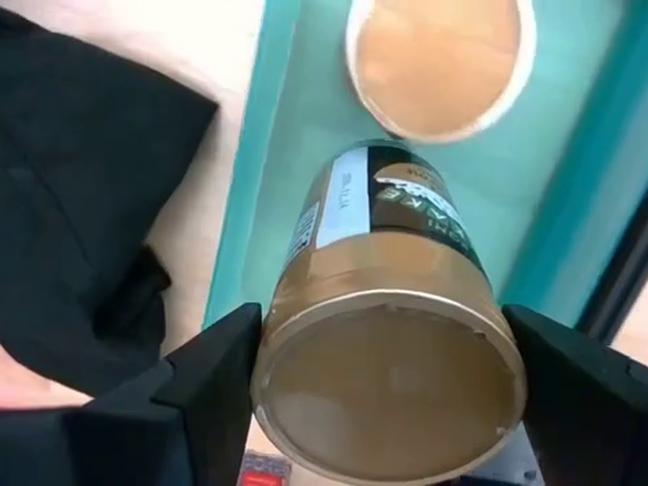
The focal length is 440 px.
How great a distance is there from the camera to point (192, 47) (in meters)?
0.236

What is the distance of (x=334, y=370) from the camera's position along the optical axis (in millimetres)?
88

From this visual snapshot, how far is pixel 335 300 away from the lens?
0.081 metres

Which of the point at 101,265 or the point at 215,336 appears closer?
the point at 215,336

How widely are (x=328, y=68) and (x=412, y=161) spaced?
11.5cm

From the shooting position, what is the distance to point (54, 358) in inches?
10.57

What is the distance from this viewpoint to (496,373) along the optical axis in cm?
8.6

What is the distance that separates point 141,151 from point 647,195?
11.04 inches

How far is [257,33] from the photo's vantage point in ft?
0.762

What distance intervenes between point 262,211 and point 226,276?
0.050 meters

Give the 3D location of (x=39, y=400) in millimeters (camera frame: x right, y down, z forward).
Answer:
(-198, 110, 311)

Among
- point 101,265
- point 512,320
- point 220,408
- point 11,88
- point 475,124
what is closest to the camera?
point 220,408

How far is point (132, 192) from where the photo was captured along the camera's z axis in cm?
21.0

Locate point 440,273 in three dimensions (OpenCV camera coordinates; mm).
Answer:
(23, 6, 85)

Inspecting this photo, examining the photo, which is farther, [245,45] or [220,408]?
[245,45]

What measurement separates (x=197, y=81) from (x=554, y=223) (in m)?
0.224

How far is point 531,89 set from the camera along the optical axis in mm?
242

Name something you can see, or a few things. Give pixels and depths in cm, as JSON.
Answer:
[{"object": "tan round jar", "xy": [377, 270], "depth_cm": 8.4}]
